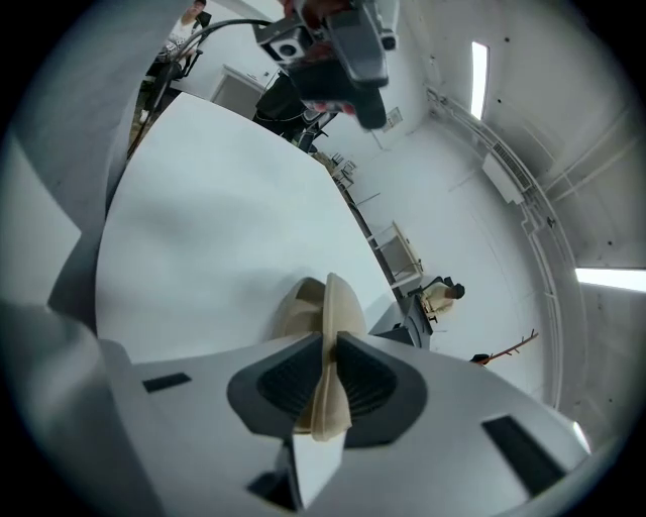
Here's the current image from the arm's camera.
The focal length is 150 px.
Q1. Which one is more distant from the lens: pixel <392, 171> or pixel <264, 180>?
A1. pixel <392, 171>

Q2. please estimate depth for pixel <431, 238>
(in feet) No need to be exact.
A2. 9

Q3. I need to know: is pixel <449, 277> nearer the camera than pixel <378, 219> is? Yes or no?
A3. Yes

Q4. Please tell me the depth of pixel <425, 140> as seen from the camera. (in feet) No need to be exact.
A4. 8

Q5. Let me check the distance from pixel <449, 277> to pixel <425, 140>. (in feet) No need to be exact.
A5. 10

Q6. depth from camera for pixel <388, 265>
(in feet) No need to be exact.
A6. 11

